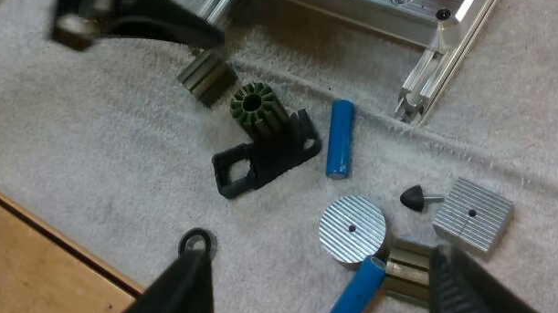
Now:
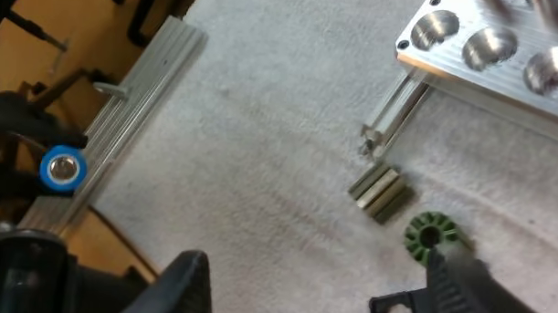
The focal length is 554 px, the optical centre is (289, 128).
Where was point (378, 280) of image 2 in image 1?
[205, 154]
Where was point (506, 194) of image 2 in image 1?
[311, 71]
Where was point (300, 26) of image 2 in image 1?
out of view
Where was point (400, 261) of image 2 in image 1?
[224, 136]
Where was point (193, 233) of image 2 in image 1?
[18, 141]
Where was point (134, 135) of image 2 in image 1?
out of view
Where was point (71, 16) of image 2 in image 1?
out of view
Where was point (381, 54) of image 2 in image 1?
out of view
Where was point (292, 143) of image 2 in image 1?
[123, 49]
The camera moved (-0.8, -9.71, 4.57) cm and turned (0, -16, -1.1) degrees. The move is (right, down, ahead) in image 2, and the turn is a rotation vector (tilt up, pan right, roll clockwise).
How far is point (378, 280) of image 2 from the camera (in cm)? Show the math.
Match in image 1: (205, 154)
Lens distortion: small
Corrected for the turn = (205, 154) rotated by (0, 16, 1.1) degrees = (360, 154)
Disparity in y = 154 − 280 = -126 px
Pixels from centre = 154 − 128 = 26 px
Depth = (focal length × move down − pixels from centre × move ahead) ÷ disparity = (554 × (-9.71) − 26 × 4.57) ÷ (-126) = (-5379.34 − 118.82) ÷ (-126) = -5498.16 ÷ (-126) = 43.6 cm
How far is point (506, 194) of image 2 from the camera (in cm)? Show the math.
Match in image 1: (311, 71)
Lens distortion: small
Corrected for the turn = (311, 71) rotated by (0, 16, 1.1) degrees = (473, 70)
Disparity in y = 70 − 194 = -124 px
Pixels from centre = 70 − 128 = -58 px
Depth = (focal length × move down − pixels from centre × move ahead) ÷ disparity = (554 × (-9.71) − (-58) × 4.57) ÷ (-124) = (-5379.34 − (-265.06)) ÷ (-124) = -5114.28 ÷ (-124) = 41.2 cm
